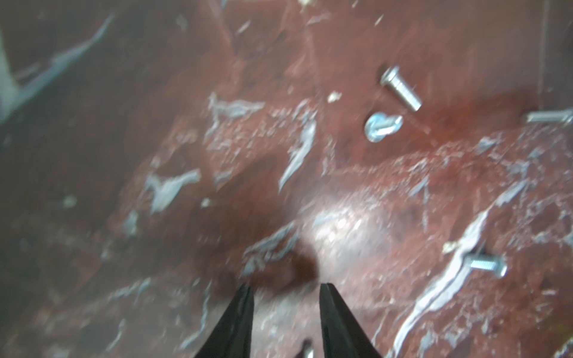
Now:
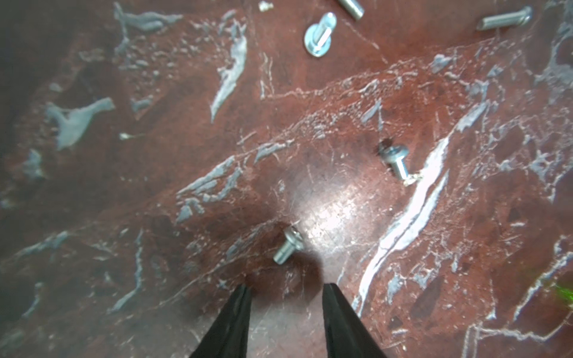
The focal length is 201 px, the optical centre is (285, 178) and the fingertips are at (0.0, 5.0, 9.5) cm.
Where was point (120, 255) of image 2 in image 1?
[190, 303]
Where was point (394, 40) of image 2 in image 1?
[444, 126]
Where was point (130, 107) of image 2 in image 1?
[212, 181]
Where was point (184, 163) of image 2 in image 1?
[251, 227]
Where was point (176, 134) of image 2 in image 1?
[248, 203]
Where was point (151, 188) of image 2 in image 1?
[222, 247]
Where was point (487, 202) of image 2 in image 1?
[520, 271]
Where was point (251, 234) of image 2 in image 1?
[302, 291]
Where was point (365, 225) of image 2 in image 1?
[404, 287]
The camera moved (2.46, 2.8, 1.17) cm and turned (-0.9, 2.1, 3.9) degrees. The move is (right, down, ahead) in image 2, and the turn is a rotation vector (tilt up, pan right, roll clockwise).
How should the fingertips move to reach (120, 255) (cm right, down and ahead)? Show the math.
Match in image 1: (190, 303)
Lens distortion: small
With the camera's turn undone = (190, 303) rotated by (0.9, -2.1, -3.9) degrees = (191, 307)
Shift in x = 191 − 120 = 71 px
Pixels from centre = 191 − 285 = -94 px
Depth = (focal length × move right − pixels from centre × move ahead) ÷ shift = (201 × 2.46 − (-94) × 1.17) ÷ 71 = (494.46 − (-109.98)) ÷ 71 = 604.44 ÷ 71 = 8.5 cm
Right of the camera ≈ -7.1 cm
Down from the camera ≈ 3.1 cm
Offset = (right, down, depth) − fingertips = (-7.1, 3.1, 8.5) − (0.0, 5.0, 9.5) = (-7.1, -1.9, -1.0) cm
Between the fingers? no
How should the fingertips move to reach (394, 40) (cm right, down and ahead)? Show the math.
Match in image 1: (444, 126)
Lens distortion: small
With the camera's turn undone = (444, 126) rotated by (0.9, -2.1, -3.9) degrees = (429, 114)
Shift in y = 114 − 40 = 74 px
Pixels from centre = 114 − 178 = -64 px
Depth = (focal length × move down − pixels from centre × move ahead) ÷ shift = (201 × 2.8 − (-64) × 1.17) ÷ 74 = (562.8 − (-74.88)) ÷ 74 = 637.68 ÷ 74 = 8.6 cm
Right of the camera ≈ 4.7 cm
Down from the camera ≈ -5.6 cm
Offset = (right, down, depth) − fingertips = (4.7, -5.6, 8.6) − (0.0, 5.0, 9.5) = (4.7, -10.6, -0.9) cm
Between the fingers? no
